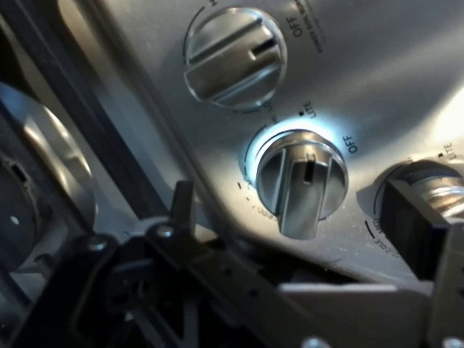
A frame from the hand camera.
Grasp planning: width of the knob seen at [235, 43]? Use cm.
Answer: 4.2 cm
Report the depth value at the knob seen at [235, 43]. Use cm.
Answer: 14.8 cm
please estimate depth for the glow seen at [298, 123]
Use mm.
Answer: 195 mm
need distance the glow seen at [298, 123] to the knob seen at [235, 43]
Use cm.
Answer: 6.3 cm
